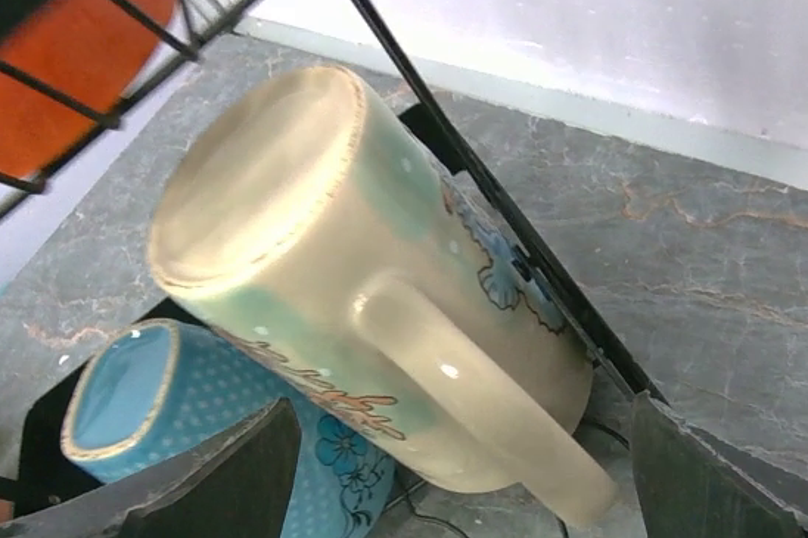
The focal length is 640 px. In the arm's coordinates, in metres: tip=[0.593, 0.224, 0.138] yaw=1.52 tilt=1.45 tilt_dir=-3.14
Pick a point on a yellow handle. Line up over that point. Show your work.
Yellow handle: at (404, 323)
Spot straight below the gripper: (487, 435)
Error right in the picture ≈ -0.011 m
Error up in the picture ≈ 0.022 m
Picture right, in the arm's axes = (cos(yaw), sin(yaw)) = (cos(1.52), sin(1.52)) = (0.051, 0.999)
Picture up, in the arm's axes = (-sin(yaw), cos(yaw)) = (-0.999, 0.051)
Move = error right * picture right + error up * picture up = -0.011 * (0.051, 0.999) + 0.022 * (-0.999, 0.051) = (-0.023, -0.010) m
Goal = tip + move = (0.593, 0.224) + (-0.023, -0.010) = (0.570, 0.214) m
Length of the move = sqrt((-0.023)^2 + (-0.010)^2) = 0.025 m
Lined up before the move (within 0.02 m)? 0.025 >= 0.02, so no
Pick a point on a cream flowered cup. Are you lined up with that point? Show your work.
Cream flowered cup: at (326, 252)
Spot straight below the gripper: (487, 435)
Error right in the picture ≈ -0.020 m
Error up in the picture ≈ 0.030 m
Picture right, in the arm's axes = (cos(yaw), sin(yaw)) = (cos(1.52), sin(1.52)) = (0.051, 0.999)
Picture up, in the arm's axes = (-sin(yaw), cos(yaw)) = (-0.999, 0.051)
Move = error right * picture right + error up * picture up = -0.020 * (0.051, 0.999) + 0.030 * (-0.999, 0.051) = (-0.031, -0.018) m
Goal = tip + move = (0.593, 0.224) + (-0.031, -0.018) = (0.562, 0.206) m
Length of the move = sqrt((-0.031)^2 + (-0.018)^2) = 0.036 m
Lined up (within 0.02 m)? 0.036 >= 0.02, so no
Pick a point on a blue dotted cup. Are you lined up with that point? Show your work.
Blue dotted cup: at (170, 385)
Spot straight below the gripper: (487, 435)
Error right in the picture ≈ -0.098 m
Error up in the picture ≈ 0.027 m
Picture right, in the arm's axes = (cos(yaw), sin(yaw)) = (cos(1.52), sin(1.52)) = (0.051, 0.999)
Picture up, in the arm's axes = (-sin(yaw), cos(yaw)) = (-0.999, 0.051)
Move = error right * picture right + error up * picture up = -0.098 * (0.051, 0.999) + 0.027 * (-0.999, 0.051) = (-0.032, -0.097) m
Goal = tip + move = (0.593, 0.224) + (-0.032, -0.097) = (0.561, 0.127) m
Length of the move = sqrt((-0.032)^2 + (-0.097)^2) = 0.102 m
Lined up (within 0.02 m)? 0.102 >= 0.02, so no
